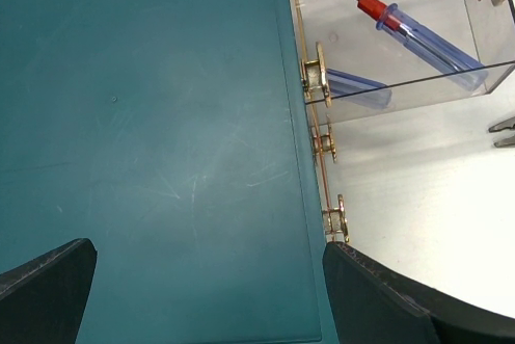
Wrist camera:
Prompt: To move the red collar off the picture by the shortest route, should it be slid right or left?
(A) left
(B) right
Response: (B)

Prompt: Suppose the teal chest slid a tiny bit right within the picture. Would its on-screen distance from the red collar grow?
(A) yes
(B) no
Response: (B)

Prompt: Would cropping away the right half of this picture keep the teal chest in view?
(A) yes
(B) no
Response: (A)

